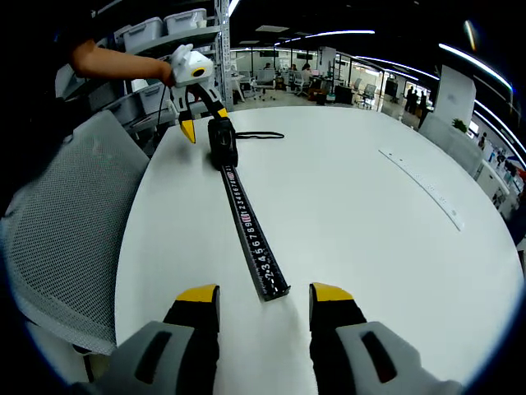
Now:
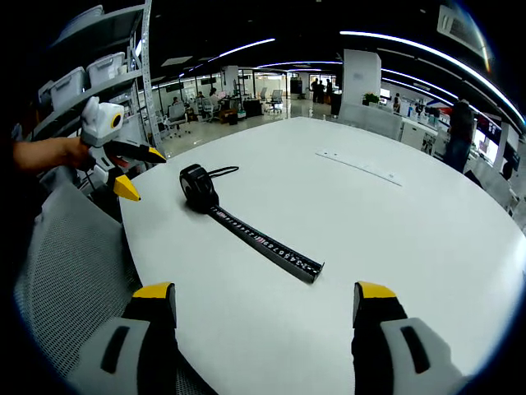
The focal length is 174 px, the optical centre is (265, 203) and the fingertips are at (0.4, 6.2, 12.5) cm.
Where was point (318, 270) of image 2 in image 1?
[281, 290]
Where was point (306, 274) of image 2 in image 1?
[261, 287]
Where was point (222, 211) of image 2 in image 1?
[233, 173]
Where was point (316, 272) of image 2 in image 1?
[277, 292]
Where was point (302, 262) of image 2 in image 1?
[270, 268]
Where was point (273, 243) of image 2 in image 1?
[255, 228]
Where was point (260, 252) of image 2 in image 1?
[238, 232]
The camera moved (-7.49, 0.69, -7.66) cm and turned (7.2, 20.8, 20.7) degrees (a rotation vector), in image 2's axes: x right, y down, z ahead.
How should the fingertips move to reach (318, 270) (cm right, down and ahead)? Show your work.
In image 1: (281, 290)
Lens distortion: small
With the camera's turn undone = (281, 290) rotated by (-7.2, -20.8, -20.7) degrees = (254, 318)
Parallax in x = 254 - 318 = -64 px
Pixels from centre = 254 - 265 = -11 px
Depth = (focal length * move right - pixels from centre * move ahead) / parallax = (174 * (-7.49) - (-11) * (-7.66)) / (-64) = (-1303.26 - 84.26) / (-64) = -1387.52 / (-64) = 21.7 cm
Right of the camera ~ 7.1 cm
Down from the camera ~ 9.0 cm
From the fingertips = (right, down, depth) - fingertips = (7.1, 9.0, 21.7) - (0.4, 6.2, 12.5) = (6.7, 2.8, 9.2) cm
Between the fingers? no
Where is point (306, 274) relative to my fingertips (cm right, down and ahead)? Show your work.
In image 1: (261, 287)
Lens distortion: small
With the camera's turn undone = (261, 287) rotated by (-7.2, -20.8, -20.7) degrees = (232, 328)
Parallax in x = 232 - 306 = -74 px
Pixels from centre = 232 - 265 = -33 px
Depth = (focal length * move right - pixels from centre * move ahead) / parallax = (174 * (-7.49) - (-33) * (-7.66)) / (-74) = (-1303.26 - 252.78) / (-74) = -1556.04 / (-74) = 21.0 cm
Right of the camera ~ 5.2 cm
Down from the camera ~ 9.2 cm
From the fingertips = (right, down, depth) - fingertips = (5.2, 9.2, 21.0) - (0.4, 6.2, 12.5) = (4.8, 3.0, 8.5) cm
Between the fingers? no
